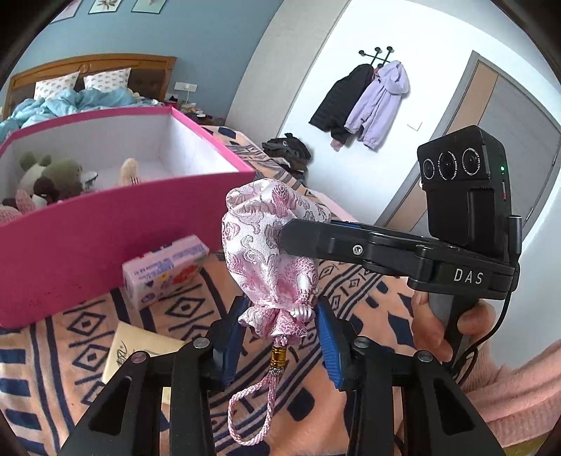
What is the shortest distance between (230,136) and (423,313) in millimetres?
615

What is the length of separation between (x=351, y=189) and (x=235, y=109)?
1.606 metres

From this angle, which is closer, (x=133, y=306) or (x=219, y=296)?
(x=133, y=306)

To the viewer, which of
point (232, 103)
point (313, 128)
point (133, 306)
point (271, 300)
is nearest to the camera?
point (271, 300)

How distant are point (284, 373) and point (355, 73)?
5.795ft

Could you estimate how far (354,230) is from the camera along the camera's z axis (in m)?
0.097

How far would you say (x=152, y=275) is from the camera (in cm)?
13.6

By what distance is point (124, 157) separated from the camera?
26.6 cm

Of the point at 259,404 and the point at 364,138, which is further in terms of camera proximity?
the point at 364,138

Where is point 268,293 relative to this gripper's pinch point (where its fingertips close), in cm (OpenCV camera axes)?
(-0.6, -1.3, -2.8)

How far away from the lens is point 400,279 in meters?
0.389

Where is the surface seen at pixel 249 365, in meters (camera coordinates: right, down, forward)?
(-0.029, 0.102, 0.167)

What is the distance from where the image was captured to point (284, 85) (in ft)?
5.148

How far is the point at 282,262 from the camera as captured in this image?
10.7cm

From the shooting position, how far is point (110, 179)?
0.789 feet

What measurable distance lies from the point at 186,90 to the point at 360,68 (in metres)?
1.631

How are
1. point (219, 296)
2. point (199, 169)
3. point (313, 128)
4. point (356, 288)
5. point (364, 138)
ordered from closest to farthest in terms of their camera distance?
point (219, 296)
point (199, 169)
point (356, 288)
point (364, 138)
point (313, 128)

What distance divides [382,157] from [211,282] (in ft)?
4.801

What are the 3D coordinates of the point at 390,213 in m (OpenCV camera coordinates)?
(0.749, -0.237, 1.351)

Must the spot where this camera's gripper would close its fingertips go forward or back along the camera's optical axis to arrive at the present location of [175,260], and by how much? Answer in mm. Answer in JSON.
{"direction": "forward", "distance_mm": 24}

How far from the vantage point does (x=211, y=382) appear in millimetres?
63

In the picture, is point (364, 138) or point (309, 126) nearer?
point (364, 138)

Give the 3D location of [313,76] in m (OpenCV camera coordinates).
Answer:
(0.264, -1.452, 1.395)

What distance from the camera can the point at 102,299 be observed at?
14.2 centimetres

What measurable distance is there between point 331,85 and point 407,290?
66.45 inches

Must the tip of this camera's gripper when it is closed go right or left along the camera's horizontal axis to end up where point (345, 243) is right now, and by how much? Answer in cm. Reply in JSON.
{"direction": "right", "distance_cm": 2.9}

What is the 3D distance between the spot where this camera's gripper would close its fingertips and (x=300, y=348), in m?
0.096
